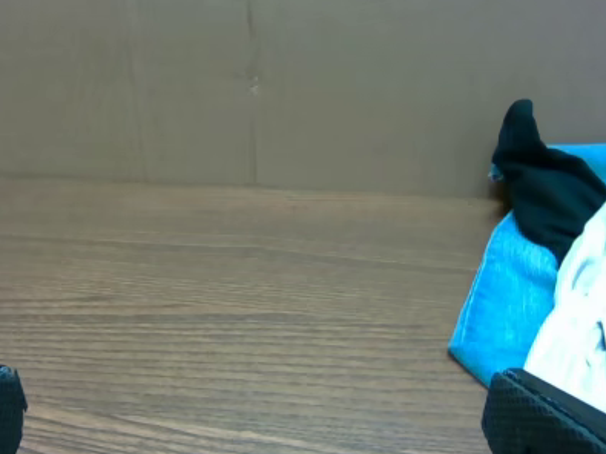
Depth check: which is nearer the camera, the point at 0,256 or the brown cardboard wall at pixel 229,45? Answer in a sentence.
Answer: Of the point at 0,256 and the brown cardboard wall at pixel 229,45, the shallower in depth is the point at 0,256.
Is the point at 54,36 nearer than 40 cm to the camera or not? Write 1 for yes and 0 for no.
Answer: 0
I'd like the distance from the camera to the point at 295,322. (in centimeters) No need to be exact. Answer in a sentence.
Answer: The distance from the camera to the point at 295,322 comes out to 40 cm.
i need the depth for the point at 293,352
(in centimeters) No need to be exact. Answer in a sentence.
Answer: The point at 293,352 lies at roughly 37 cm from the camera.
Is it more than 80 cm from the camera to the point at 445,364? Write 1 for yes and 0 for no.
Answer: 0
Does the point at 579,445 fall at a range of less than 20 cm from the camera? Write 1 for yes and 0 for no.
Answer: 1
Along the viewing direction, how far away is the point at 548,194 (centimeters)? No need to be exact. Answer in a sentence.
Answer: Along the camera's viewing axis, the point at 548,194 is 49 cm out.
